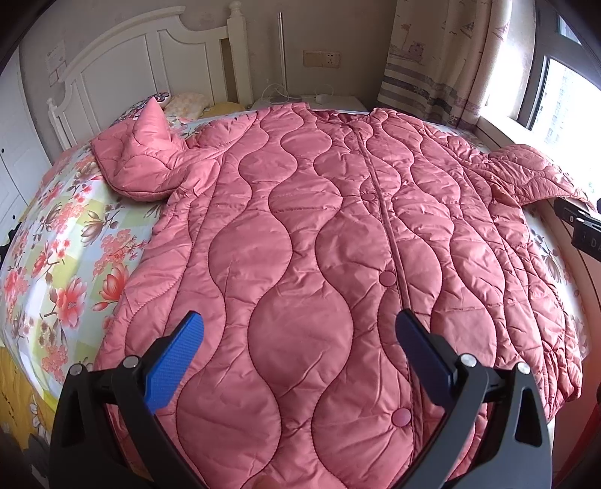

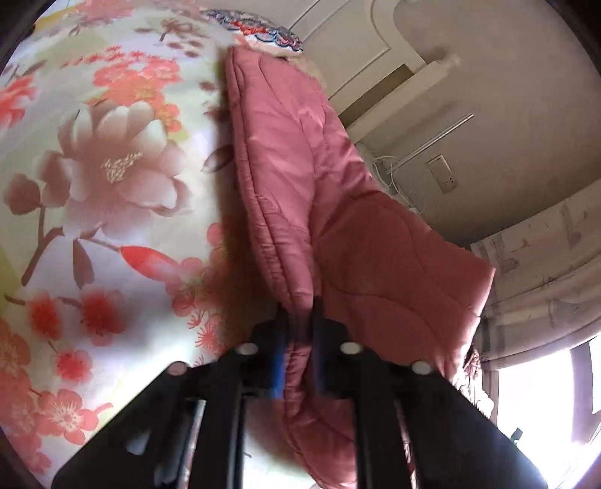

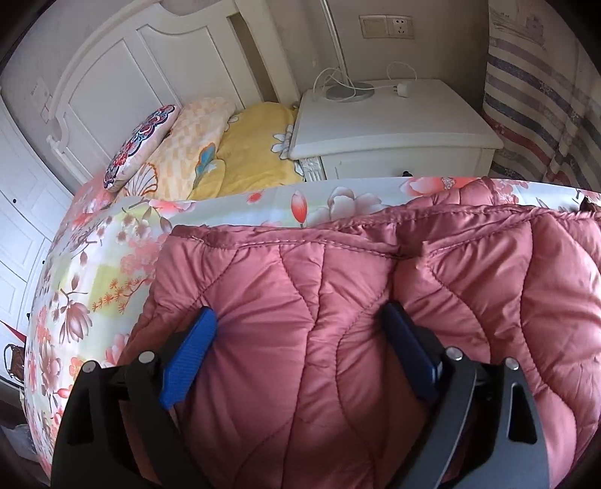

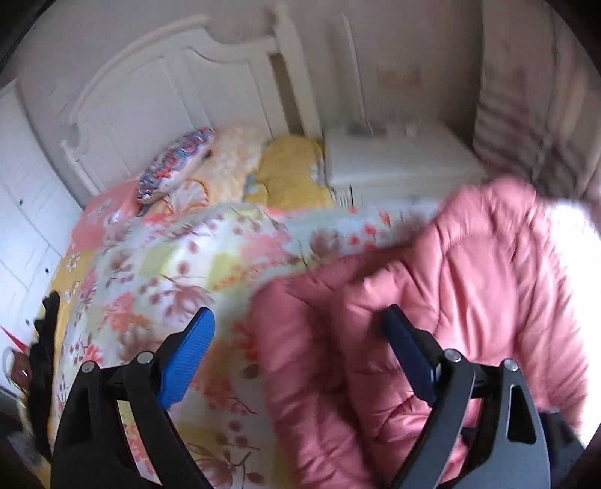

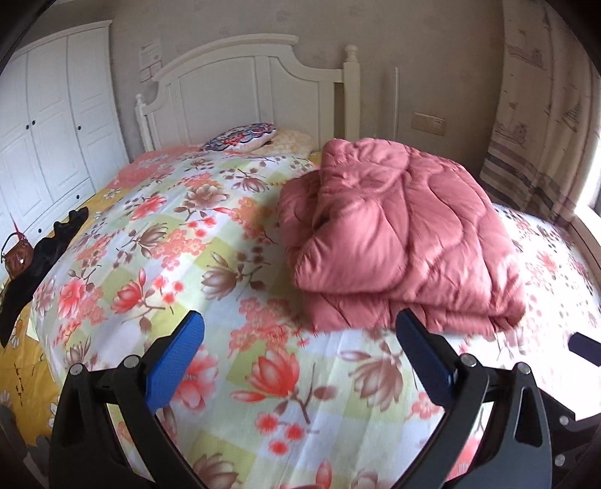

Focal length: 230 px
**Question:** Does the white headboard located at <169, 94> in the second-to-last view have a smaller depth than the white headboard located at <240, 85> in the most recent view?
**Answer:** Yep

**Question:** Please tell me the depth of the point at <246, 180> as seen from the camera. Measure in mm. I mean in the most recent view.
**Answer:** 450

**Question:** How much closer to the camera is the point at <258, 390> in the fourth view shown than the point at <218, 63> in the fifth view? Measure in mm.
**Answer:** 737

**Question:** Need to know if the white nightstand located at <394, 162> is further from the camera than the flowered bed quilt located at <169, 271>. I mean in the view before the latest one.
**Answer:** Yep

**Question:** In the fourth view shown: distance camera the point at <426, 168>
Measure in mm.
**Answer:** 597

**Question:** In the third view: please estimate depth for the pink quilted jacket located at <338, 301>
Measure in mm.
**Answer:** 104

